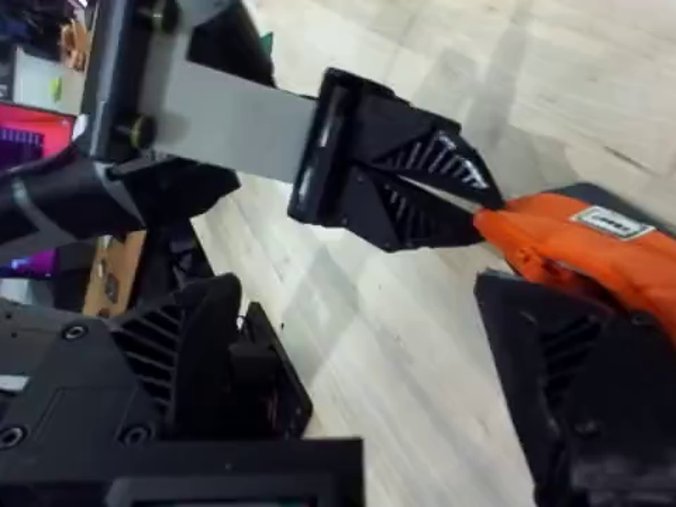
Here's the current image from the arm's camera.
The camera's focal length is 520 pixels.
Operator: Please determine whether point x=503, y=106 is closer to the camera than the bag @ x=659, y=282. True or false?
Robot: False.
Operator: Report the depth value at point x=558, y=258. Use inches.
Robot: It's 9.2 in away.
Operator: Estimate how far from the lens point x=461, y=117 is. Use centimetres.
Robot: Maybe 42.4 cm.
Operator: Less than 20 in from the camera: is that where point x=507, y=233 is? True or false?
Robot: True.
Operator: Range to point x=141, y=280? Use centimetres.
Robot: About 164.3 cm.
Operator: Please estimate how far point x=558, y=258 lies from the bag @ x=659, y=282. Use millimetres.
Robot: Roughly 41 mm.
